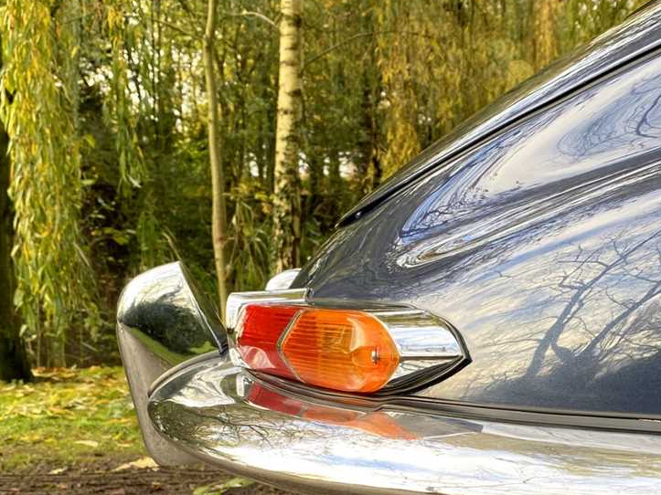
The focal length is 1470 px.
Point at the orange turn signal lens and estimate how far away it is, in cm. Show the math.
Pixel: (340, 351)
Opposite edges: (282, 338), (399, 363)
Size in the image = sqrt((399 - 282)^2 + (363 - 338)^2) = 120 px
Real size: about 9.8 cm
Depth = focal length * real size / size in the image = 1470 * 9.8 / 120 = 120.1 cm
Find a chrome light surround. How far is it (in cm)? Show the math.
Pixel: (398, 319)
Opposite edges: (225, 302), (466, 357)
Size in the image = sqrt((466 - 225)^2 + (357 - 302)^2) = 247 px
Real size: about 19.4 cm
Depth = focal length * real size / size in the image = 1470 * 19.4 / 247 = 115.5 cm
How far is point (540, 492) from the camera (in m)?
1.035
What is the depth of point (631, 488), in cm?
101.2
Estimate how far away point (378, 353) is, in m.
1.167
